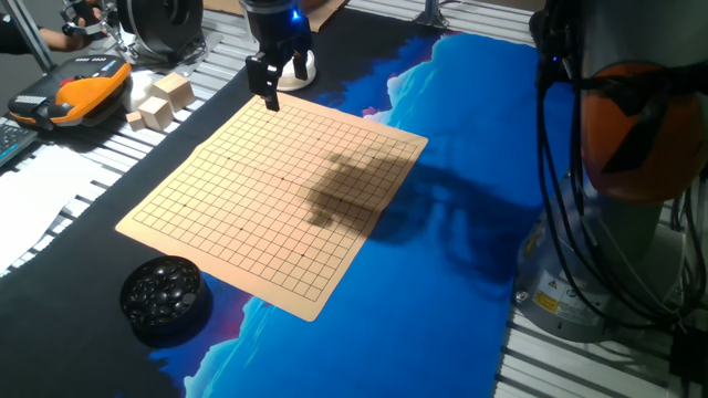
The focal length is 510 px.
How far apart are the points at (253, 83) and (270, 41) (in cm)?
6.7
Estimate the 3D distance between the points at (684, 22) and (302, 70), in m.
0.56
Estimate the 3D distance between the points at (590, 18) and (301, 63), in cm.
47.3
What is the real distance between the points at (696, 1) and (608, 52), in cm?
7.5
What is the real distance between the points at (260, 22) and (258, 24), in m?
0.006
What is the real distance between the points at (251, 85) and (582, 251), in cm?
51.5
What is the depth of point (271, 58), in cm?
74.2
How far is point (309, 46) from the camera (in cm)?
82.9
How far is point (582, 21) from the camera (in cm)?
49.8
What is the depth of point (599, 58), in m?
0.48
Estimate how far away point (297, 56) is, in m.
0.83
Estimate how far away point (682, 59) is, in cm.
44.5
